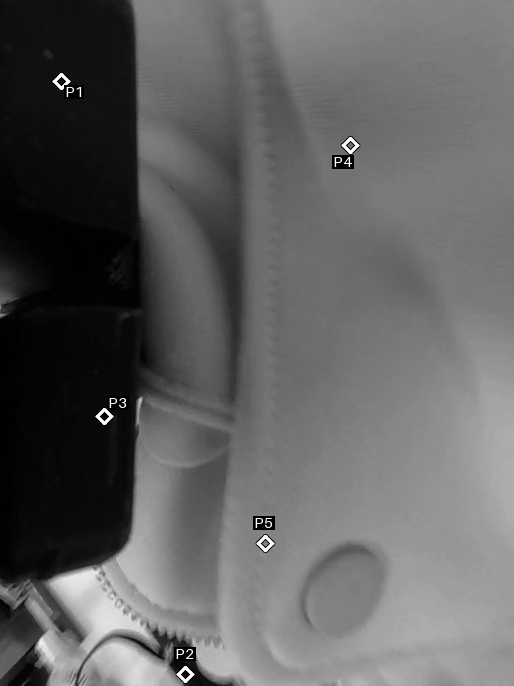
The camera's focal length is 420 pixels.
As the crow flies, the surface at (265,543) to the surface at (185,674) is 0.36 m.
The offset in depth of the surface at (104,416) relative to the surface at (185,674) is -0.32 m.
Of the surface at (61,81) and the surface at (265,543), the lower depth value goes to the surface at (61,81).
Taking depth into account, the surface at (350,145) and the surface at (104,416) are 0.09 m apart.
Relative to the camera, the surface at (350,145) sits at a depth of 0.10 m.
